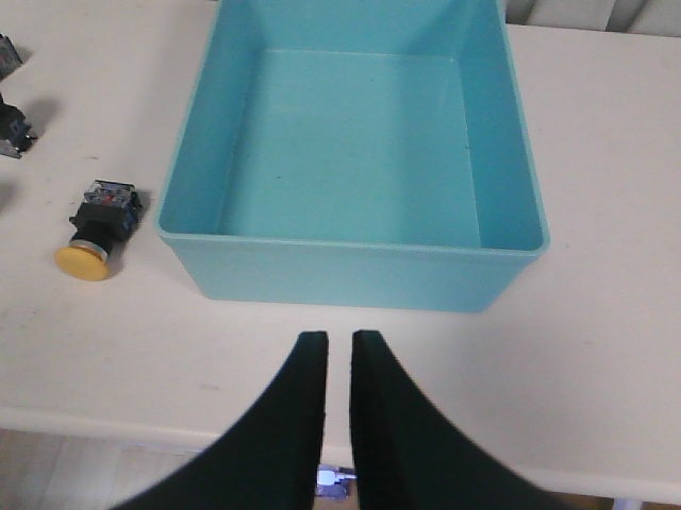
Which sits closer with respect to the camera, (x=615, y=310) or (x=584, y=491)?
(x=584, y=491)

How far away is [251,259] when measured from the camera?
1.094ft

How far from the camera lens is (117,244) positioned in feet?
1.395

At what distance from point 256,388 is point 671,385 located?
0.298 m

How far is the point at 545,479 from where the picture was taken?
13.55 inches

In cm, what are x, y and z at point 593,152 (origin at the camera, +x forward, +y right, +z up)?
(49.6, 24.0, 8.5)

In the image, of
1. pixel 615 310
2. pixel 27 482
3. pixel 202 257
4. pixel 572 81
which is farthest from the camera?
pixel 27 482

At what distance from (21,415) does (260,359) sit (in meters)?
0.159

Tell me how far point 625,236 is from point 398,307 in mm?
211

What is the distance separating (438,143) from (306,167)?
12.8cm

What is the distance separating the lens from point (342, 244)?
0.314 metres

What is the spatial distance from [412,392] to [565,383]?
0.337 meters

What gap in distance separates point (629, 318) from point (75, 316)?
1.377 feet

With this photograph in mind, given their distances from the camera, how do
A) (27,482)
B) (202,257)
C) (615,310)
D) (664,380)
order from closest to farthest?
(202,257)
(664,380)
(615,310)
(27,482)

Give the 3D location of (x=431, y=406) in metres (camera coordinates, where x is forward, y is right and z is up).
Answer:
(0.081, 0.014, -0.025)

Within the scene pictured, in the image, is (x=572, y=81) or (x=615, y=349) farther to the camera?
(x=572, y=81)

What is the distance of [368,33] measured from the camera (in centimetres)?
53.5

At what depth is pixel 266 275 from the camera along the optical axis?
1.168 feet

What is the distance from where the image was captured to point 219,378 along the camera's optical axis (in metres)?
0.370

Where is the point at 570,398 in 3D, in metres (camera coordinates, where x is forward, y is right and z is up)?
(0.372, 0.165, -0.110)

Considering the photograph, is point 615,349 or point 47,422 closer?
point 47,422

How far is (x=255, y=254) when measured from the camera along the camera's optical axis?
32.7cm

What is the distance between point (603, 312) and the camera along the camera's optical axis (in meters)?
0.409
